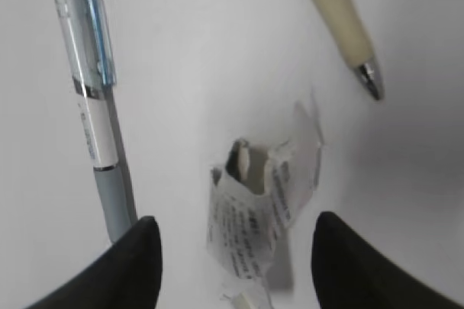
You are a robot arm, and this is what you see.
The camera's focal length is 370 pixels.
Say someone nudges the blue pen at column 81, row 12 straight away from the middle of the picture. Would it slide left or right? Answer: left
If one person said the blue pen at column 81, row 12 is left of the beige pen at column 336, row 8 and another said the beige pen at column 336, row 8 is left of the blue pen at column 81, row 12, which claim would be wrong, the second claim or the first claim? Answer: the second claim
